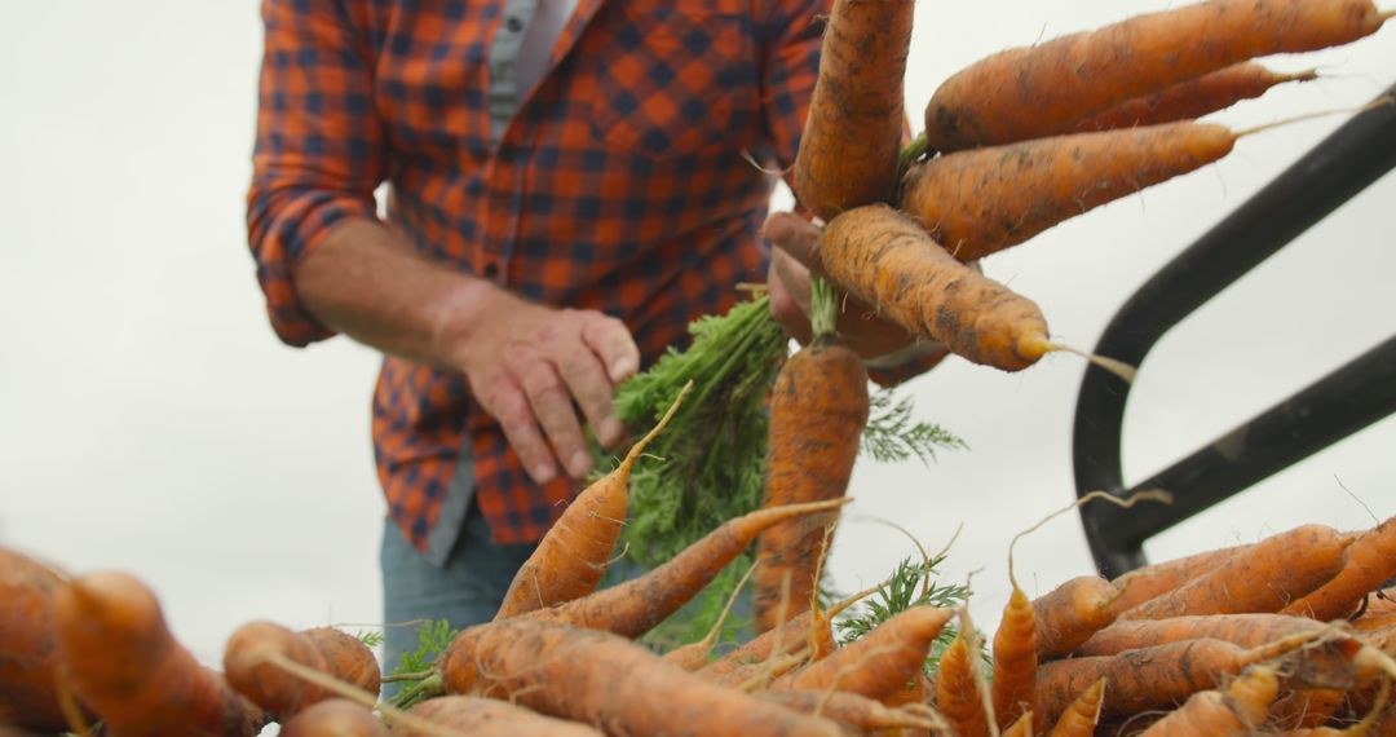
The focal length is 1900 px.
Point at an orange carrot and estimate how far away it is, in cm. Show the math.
Pixel: (1047, 180)
Opposite edges: (910, 213), (1235, 136)
Span in the image = √((1235 - 910)² + (213 - 136)²) = 334 px
True span ≈ 16.5 cm
Distance from the camera = focal length · true span / span in the image = 1900 · 16.5 / 334 = 93.9 cm
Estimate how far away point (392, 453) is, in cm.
136.7
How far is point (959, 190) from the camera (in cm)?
95.1
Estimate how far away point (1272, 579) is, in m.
0.831
